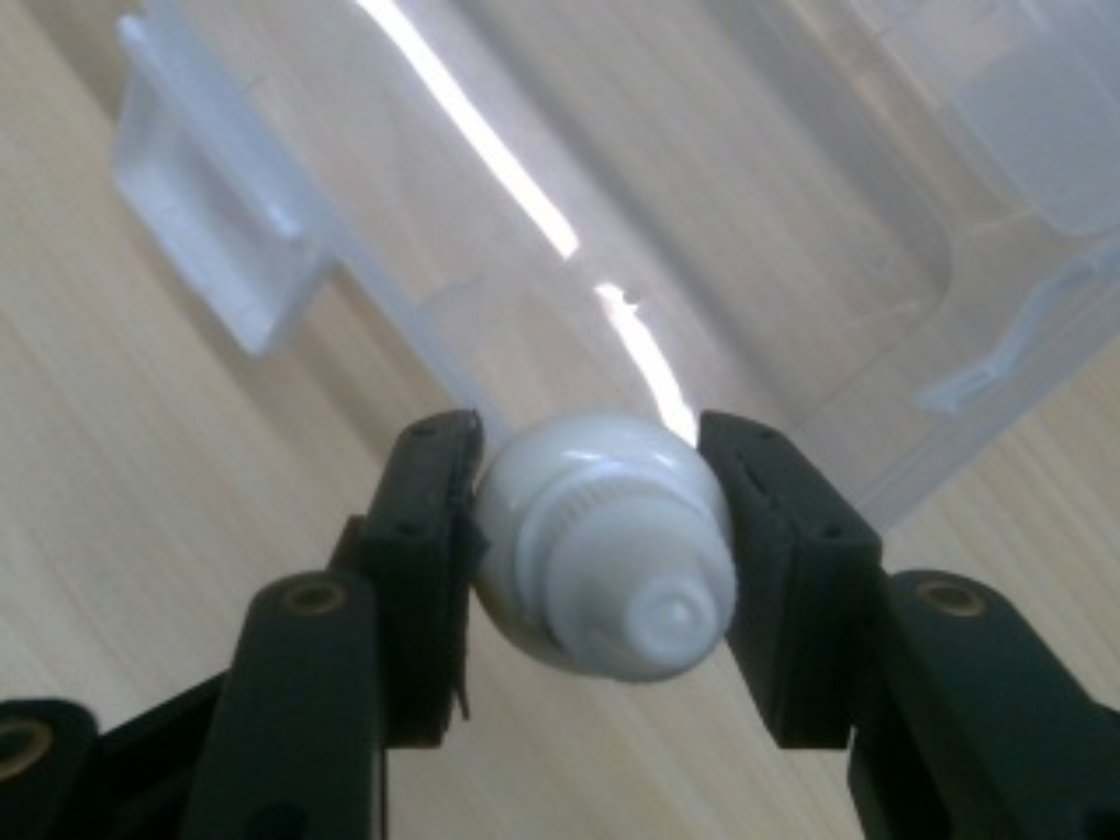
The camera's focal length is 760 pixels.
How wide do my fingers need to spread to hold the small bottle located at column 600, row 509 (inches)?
approximately 1.0 in
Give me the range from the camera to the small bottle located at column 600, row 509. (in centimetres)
approximately 7.7 cm
